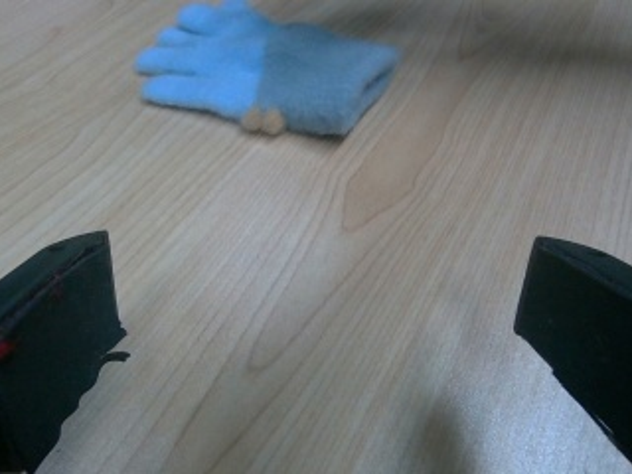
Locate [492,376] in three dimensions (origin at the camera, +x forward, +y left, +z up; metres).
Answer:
(0.123, -0.048, -0.038)

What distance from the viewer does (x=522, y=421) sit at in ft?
0.38

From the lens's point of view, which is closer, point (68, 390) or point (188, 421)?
point (68, 390)

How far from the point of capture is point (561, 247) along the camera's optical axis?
8.6 centimetres

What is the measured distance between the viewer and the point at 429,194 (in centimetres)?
16.5

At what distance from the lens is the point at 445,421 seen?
4.51 inches

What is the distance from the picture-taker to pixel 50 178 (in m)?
0.17

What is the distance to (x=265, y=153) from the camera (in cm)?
17.8

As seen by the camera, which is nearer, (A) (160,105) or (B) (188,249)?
(B) (188,249)

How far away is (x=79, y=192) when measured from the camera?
163 millimetres

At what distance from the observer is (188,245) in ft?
0.48

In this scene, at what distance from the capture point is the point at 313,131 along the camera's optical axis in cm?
18.1

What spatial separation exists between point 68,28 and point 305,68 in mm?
168

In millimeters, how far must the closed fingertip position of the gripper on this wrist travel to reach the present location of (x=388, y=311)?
34

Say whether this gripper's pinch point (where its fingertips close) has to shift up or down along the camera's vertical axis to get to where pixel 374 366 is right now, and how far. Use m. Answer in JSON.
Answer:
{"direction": "down", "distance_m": 0.029}

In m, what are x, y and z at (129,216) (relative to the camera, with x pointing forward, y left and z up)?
(0.156, 0.070, 0.008)

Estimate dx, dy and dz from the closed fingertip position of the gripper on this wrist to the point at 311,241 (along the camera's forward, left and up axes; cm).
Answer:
(3.6, 0.1, 0.6)

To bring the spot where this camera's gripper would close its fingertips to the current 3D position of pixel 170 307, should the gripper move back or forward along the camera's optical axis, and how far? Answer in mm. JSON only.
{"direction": "forward", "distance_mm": 19}

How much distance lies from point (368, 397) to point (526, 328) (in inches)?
1.76

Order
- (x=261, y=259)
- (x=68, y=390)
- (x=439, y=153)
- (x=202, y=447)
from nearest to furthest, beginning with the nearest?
1. (x=68, y=390)
2. (x=202, y=447)
3. (x=261, y=259)
4. (x=439, y=153)

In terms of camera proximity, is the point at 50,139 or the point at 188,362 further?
the point at 50,139

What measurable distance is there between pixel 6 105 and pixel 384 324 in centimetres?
20.8

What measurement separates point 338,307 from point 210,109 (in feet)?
0.36

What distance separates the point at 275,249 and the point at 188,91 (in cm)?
9.6

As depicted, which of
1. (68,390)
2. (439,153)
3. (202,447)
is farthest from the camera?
(439,153)

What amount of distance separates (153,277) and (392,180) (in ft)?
0.31

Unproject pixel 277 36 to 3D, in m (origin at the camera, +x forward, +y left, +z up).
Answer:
(0.206, 0.019, 0.097)
